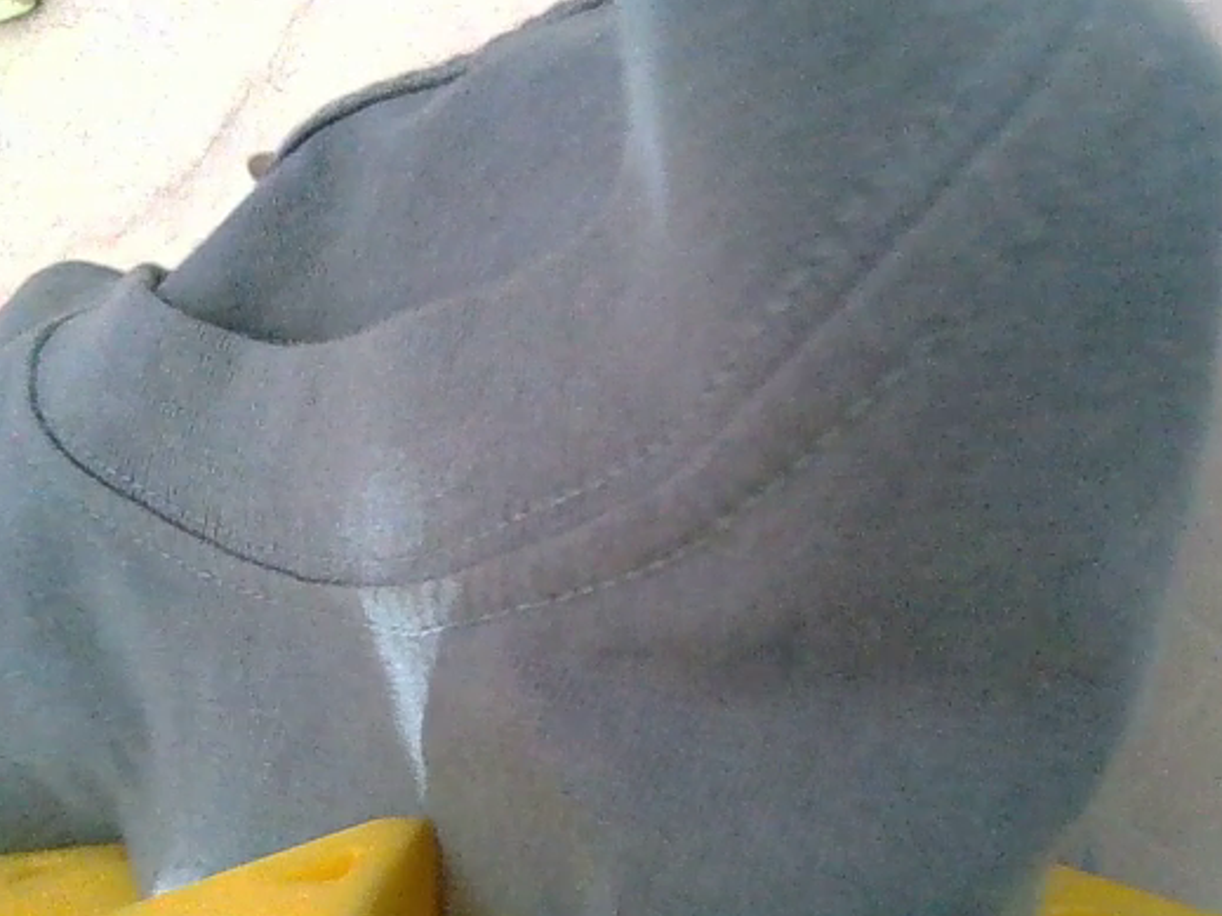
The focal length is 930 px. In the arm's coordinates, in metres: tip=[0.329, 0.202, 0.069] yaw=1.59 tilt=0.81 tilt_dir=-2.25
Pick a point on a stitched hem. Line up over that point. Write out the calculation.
Stitched hem: at (820, 417)
Spot straight below the gripper: (634, 865)
Offset right in the image ≈ 0.022 m
Offset up in the image ≈ 0.044 m
Image right, in the arm's axes = (cos(yaw), sin(yaw)) = (cos(1.59), sin(1.59)) = (-0.019, 1.000)
Image up, in the arm's axes = (-sin(yaw), cos(yaw)) = (-1.000, -0.019)
Move = offset right · image right + offset up · image up = 0.022 · (-0.019, 1.000) + 0.044 · (-1.000, -0.019) = (-0.044, 0.021) m
Target = tip + move = (0.329, 0.202) + (-0.044, 0.021) = (0.285, 0.223) m
Distance to move = √((-0.044)² + 0.021²) = 0.049 m
Lined up to begin with (within 0.02 m)? 0.049 ≥ 0.02, so no
